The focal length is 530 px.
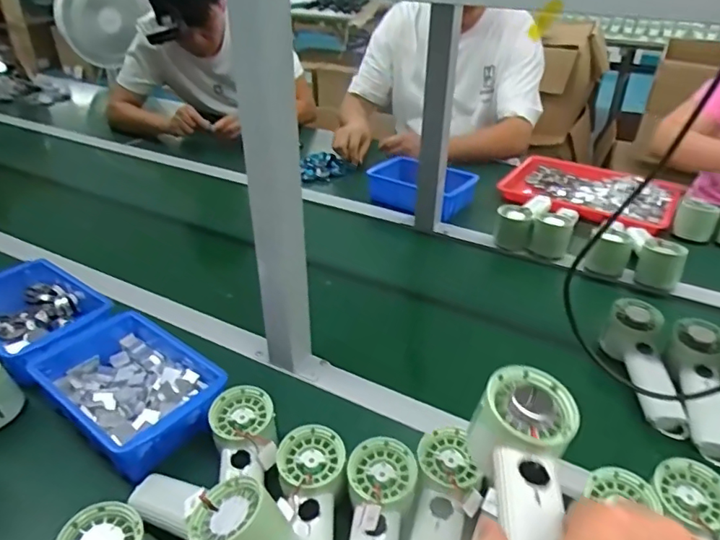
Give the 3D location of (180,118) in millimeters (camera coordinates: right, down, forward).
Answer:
(-456, -386, 1341)

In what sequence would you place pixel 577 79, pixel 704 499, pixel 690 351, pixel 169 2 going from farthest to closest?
pixel 577 79 → pixel 169 2 → pixel 690 351 → pixel 704 499

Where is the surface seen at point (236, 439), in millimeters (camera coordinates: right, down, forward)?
(-122, 168, 524)

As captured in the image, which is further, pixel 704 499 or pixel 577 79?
pixel 577 79

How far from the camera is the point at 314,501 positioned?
0.469 meters

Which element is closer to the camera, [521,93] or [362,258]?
[362,258]

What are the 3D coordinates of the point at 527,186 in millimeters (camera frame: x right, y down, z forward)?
(385, -191, 1198)

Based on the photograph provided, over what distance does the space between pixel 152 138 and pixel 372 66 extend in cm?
65.3

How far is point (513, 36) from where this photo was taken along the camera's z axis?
1329mm

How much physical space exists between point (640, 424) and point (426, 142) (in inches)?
21.57

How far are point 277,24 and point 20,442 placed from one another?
0.549m

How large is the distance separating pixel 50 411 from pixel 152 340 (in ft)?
0.455

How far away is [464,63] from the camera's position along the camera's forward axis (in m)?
1.379

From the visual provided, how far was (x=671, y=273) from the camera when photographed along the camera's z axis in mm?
828

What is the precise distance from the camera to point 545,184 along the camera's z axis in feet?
3.952

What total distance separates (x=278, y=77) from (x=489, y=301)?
0.797m

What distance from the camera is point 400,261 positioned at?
112.2cm

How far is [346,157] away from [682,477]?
0.981 metres

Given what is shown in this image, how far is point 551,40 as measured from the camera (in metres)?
2.547

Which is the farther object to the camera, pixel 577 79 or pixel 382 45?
pixel 577 79

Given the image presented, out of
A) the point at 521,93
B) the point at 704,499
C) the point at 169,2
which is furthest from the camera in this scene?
the point at 521,93

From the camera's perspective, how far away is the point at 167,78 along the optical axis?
4.969ft

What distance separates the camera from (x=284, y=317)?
0.637 m
